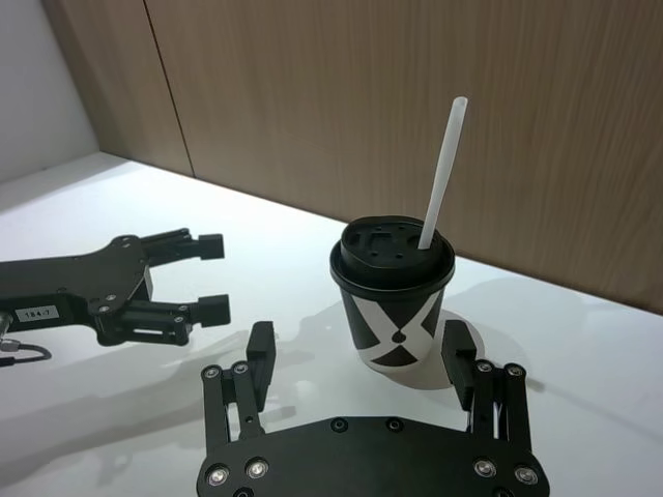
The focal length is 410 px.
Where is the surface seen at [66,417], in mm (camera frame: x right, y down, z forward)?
(-215, 136, 324)

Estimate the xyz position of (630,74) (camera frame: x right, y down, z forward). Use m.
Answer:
(0.210, -0.123, 0.285)

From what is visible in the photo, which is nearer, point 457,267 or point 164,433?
point 164,433

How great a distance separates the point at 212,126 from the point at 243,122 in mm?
79

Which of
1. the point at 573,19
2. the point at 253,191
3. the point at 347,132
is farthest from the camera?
the point at 253,191

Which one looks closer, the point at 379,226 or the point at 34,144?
the point at 379,226

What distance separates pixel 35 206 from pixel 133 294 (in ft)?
1.906

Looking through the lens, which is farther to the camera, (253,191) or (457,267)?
(253,191)

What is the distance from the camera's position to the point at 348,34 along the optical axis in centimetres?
40.3

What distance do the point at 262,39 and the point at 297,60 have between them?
0.184 ft

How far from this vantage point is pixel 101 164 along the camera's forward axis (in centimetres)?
83.8

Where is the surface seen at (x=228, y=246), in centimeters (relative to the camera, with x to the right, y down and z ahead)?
(-13.4, -0.2, 51.9)

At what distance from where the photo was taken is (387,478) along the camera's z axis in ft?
0.332

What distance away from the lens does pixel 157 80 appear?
654mm

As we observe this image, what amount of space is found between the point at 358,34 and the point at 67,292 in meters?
0.337

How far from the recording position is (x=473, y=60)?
344 mm

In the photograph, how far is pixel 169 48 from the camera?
0.589m

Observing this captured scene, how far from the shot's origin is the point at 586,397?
0.974ft

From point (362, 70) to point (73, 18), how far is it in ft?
2.051

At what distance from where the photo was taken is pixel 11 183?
77.9cm

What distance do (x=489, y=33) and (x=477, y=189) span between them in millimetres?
140

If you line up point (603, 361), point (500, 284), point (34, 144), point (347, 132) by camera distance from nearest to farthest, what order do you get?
1. point (603, 361)
2. point (500, 284)
3. point (347, 132)
4. point (34, 144)

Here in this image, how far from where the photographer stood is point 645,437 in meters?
0.269
